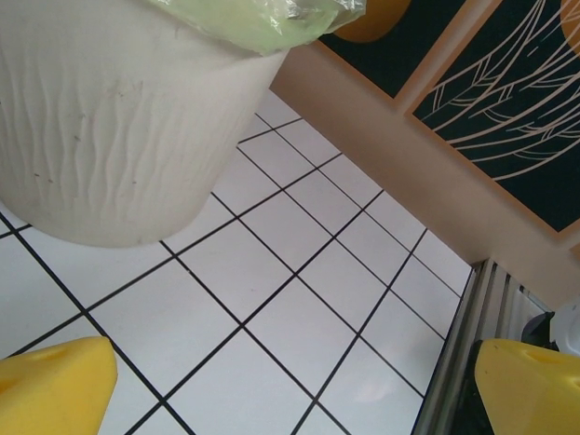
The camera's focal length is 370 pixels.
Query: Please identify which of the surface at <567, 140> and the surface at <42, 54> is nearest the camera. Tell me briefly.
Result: The surface at <42, 54>.
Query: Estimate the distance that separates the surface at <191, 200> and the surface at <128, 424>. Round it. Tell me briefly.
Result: Looks like 20 cm.
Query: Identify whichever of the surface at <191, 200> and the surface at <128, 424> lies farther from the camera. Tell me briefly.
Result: The surface at <191, 200>.
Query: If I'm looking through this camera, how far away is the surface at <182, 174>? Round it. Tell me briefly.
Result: It's 31 cm away.
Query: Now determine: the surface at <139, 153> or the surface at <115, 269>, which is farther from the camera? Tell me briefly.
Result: The surface at <115, 269> is more distant.
